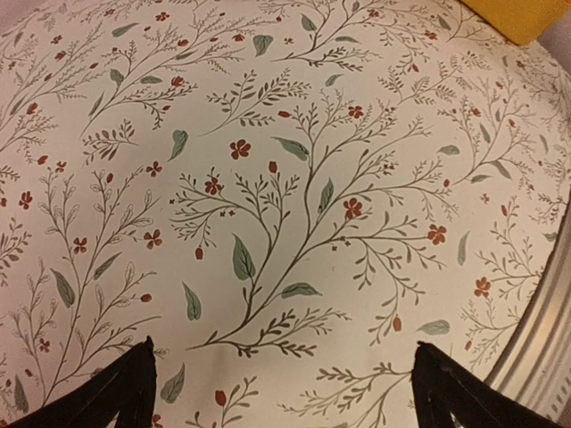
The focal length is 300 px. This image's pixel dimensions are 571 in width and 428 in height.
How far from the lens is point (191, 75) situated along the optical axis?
0.812 feet

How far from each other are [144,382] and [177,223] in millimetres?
136

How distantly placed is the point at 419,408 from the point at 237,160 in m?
0.196

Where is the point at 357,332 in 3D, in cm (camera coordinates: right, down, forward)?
(5.1, 8.4, 19.4)

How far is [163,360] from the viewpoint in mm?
178

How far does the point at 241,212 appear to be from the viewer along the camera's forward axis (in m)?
0.213

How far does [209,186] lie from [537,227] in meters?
0.312

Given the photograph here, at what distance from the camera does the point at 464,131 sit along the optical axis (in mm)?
255

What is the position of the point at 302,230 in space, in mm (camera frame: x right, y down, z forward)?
(13, 14, 213)

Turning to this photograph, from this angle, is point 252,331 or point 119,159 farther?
point 119,159

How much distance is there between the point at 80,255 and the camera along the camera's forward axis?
193 millimetres

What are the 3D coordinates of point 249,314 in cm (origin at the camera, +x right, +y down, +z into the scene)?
(-2.2, 6.9, 19.3)

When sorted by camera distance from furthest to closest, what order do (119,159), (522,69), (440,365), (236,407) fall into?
(522,69), (119,159), (236,407), (440,365)

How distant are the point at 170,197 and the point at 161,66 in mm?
135

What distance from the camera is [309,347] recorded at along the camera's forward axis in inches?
7.44

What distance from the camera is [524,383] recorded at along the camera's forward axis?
18.4cm

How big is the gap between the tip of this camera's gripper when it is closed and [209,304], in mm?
111

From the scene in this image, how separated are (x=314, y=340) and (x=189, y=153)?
0.536ft

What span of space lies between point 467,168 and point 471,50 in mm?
191

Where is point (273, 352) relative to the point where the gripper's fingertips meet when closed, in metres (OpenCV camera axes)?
(-0.007, 0.042, 0.093)

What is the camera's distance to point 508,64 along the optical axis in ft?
1.001

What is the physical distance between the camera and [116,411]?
0.065m

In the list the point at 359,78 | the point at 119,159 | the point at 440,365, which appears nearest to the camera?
the point at 440,365

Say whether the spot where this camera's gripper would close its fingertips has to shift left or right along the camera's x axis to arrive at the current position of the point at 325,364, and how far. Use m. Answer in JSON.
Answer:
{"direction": "right", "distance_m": 0.028}

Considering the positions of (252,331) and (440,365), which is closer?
(440,365)

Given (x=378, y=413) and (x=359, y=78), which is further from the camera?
(x=359, y=78)

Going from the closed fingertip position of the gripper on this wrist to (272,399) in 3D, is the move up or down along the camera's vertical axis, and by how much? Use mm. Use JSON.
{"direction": "down", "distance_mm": 74}
